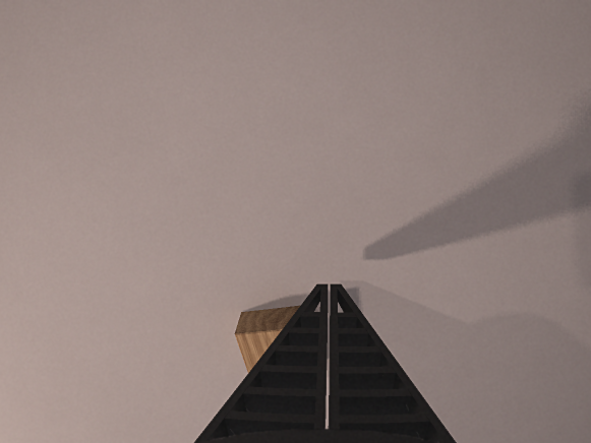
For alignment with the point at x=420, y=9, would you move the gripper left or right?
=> right
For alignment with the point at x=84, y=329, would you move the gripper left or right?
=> left
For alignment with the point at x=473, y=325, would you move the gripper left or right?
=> right
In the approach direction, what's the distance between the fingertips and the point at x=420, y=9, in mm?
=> ~19 mm
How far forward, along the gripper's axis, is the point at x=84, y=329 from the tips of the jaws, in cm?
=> ~1.1 cm
